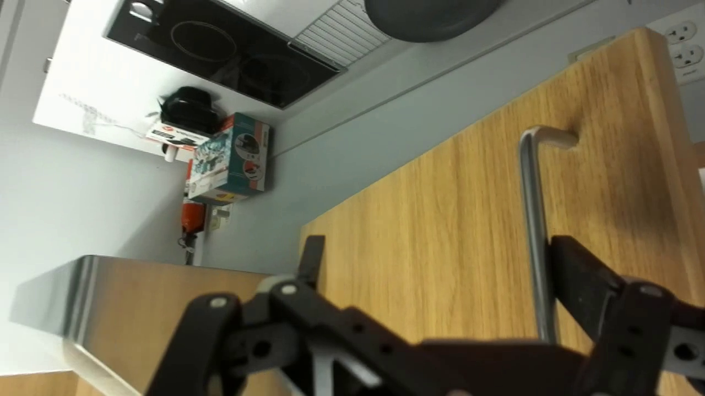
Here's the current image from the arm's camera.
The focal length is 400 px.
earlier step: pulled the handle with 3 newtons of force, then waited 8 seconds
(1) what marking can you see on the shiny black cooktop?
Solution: it has thin circle outlines on it.
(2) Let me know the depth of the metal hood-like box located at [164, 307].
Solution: Roughly 39.5cm from the viewpoint.
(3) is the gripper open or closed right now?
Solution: it's open, with its fingers spread wide apart.
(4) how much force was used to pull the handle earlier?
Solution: it was pulled with 3 newtons.
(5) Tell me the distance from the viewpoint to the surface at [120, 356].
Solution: Estimated at 36.3cm.
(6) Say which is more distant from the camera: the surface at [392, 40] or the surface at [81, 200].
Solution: I think the surface at [81, 200].
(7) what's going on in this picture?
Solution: a black robot gripper is up against a metal handle on a wooden panel, with a cooktop, a dark pan and some boxes in the background.
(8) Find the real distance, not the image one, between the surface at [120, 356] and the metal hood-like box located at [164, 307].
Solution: I'd say 5.3cm.
